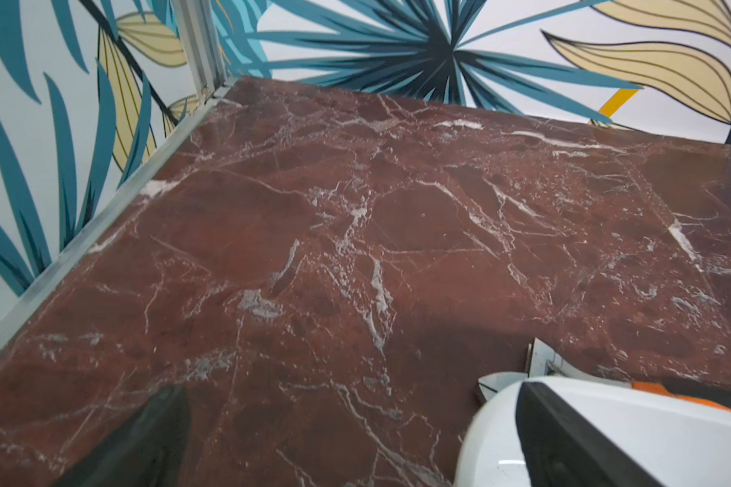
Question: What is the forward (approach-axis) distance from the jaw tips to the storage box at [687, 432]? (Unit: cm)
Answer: 2.2cm from the fingertips.

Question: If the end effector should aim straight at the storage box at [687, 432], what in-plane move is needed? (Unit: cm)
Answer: I'd say 13.6cm to the right and 5.3cm down.

